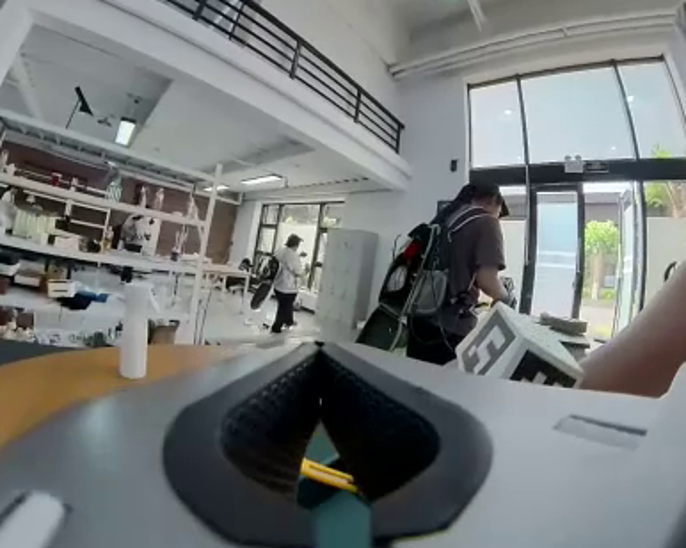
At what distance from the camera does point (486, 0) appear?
About 2900 millimeters from the camera.
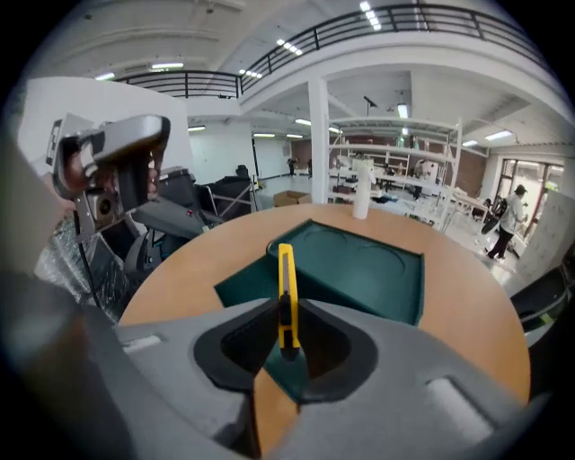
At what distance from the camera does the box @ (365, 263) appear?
About 193 millimeters from the camera.
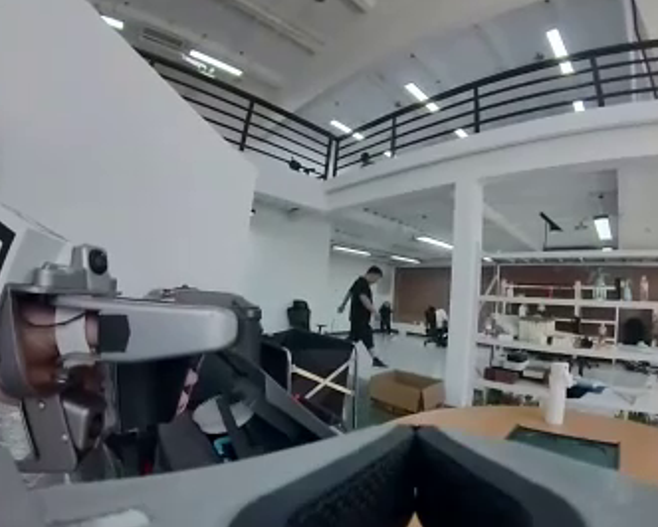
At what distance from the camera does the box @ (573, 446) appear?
About 420 millimeters from the camera.
